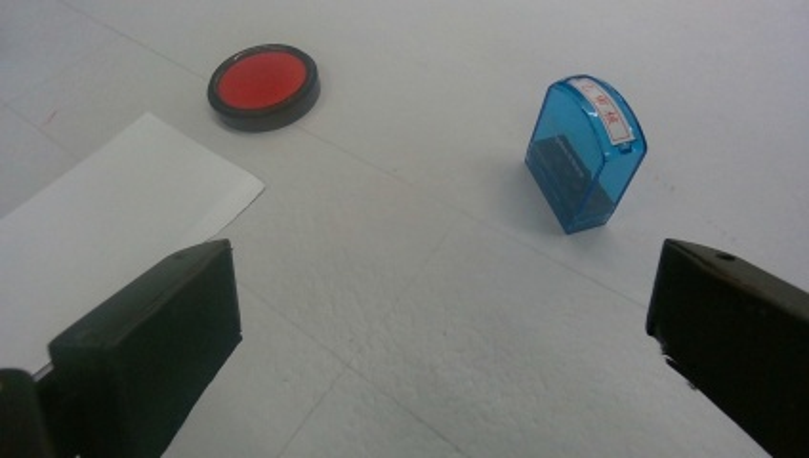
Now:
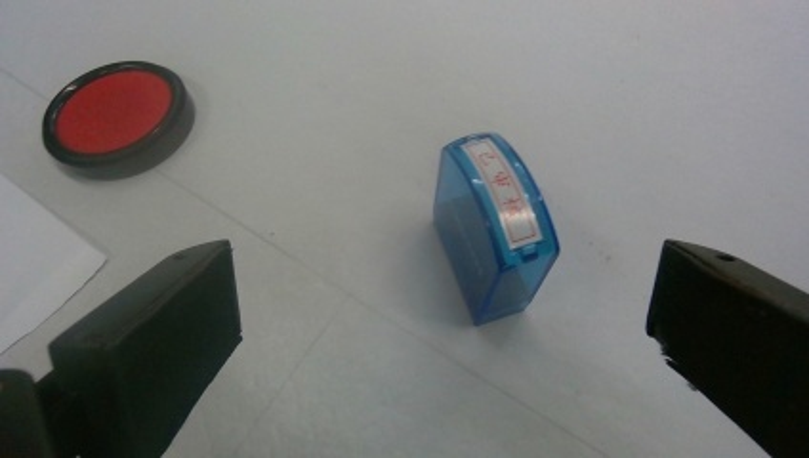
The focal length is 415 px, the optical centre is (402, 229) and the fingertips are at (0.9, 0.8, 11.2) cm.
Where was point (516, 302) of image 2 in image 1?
[601, 213]
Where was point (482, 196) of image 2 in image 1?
[587, 110]
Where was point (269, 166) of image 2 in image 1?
[386, 123]
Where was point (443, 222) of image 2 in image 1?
[535, 158]
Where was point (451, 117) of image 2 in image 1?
[534, 85]
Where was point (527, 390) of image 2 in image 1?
[612, 279]
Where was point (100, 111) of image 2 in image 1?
[252, 79]
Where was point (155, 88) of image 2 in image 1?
[293, 64]
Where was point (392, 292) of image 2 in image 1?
[496, 211]
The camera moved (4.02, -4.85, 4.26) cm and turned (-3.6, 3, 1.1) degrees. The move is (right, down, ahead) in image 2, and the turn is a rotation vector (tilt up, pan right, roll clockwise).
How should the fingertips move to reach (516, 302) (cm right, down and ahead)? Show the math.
Match in image 1: (601, 213)
Lens distortion: small
Without the rotation = (601, 213) rotated by (3.6, -3, -1.1) degrees = (575, 184)
Disparity in y = 184 - 302 = -118 px
Pixels from centre = 184 - 229 = -45 px
Depth = (focal length × move down - pixels from centre × move ahead) / disparity = (415 × (-4.85) - (-45) × 4.26) / (-118) = (-2012.75 - (-191.7)) / (-118) = -1821.05 / (-118) = 15.4 cm
Right of the camera = (x - centre x) × depth / focal length = (516 - 402) × 15.4 / 415 = 4.2 cm
Down from the camera = (y - centre y) × depth / focal length = (302 - 229) × 15.4 / 415 = 2.7 cm
From the fingertips = (right, down, depth) - fingertips = (4.2, 2.7, 15.4) - (0.9, 0.8, 11.2) = (3.3, 1.9, 4.2) cm
Between the fingers? no
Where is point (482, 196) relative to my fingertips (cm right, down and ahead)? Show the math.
Match in image 1: (587, 110)
Lens distortion: small
Without the rotation = (587, 110) rotated by (3.6, -3, -1.1) degrees = (562, 81)
Disparity in y = 81 - 196 = -115 px
Pixels from centre = 81 - 229 = -148 px
Depth = (focal length × move down - pixels from centre × move ahead) / disparity = (415 × (-4.85) - (-148) × 4.26) / (-115) = (-2012.75 - (-630.48)) / (-115) = -1382.27 / (-115) = 12.0 cm
Right of the camera = (x - centre x) × depth / focal length = (482 - 402) × 12.0 / 415 = 2.3 cm
Down from the camera = (y - centre y) × depth / focal length = (196 - 229) × 12.0 / 415 = -1.0 cm
From the fingertips = (right, down, depth) - fingertips = (2.3, -1.0, 12.0) - (0.9, 0.8, 11.2) = (1.4, -1.8, 0.8) cm
Between the fingers? maybe
